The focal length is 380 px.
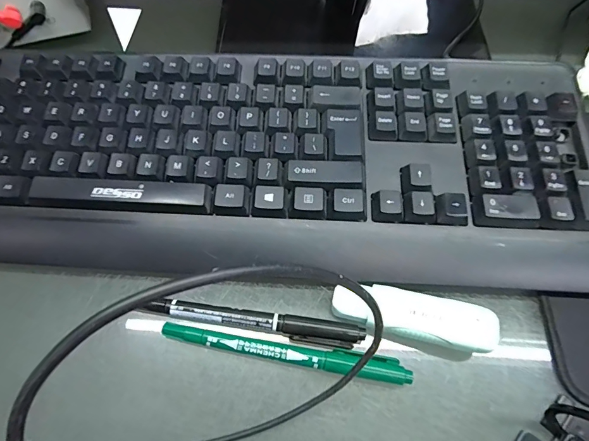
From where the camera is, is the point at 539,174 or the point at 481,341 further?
the point at 539,174

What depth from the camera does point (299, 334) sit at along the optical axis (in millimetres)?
221

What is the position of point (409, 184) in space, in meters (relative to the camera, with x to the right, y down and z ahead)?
(0.069, -0.022, 0.241)

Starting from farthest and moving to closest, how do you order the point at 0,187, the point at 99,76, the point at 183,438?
the point at 99,76, the point at 0,187, the point at 183,438

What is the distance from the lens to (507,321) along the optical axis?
9.41 inches

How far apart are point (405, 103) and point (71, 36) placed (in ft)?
0.973

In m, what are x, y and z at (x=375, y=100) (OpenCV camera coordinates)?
(0.053, -0.080, 0.259)

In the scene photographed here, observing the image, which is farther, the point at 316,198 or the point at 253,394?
the point at 316,198

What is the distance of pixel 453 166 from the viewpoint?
0.254m

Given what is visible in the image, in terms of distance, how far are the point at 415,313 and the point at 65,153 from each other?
236 mm

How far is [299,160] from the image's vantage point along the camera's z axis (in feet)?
0.800

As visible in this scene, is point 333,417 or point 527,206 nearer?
point 333,417

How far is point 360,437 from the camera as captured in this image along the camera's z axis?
0.206 m

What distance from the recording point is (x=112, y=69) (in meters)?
0.262

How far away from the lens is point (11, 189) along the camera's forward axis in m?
0.226

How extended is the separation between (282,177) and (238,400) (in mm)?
132

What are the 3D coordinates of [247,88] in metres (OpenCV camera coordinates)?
(-0.033, -0.091, 0.259)

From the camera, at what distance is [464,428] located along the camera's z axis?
21.1 cm

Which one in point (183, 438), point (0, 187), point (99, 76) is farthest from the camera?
point (99, 76)

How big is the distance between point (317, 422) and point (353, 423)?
0.020 meters

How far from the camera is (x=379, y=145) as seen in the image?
0.253 meters

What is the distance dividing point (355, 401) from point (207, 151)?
0.561ft
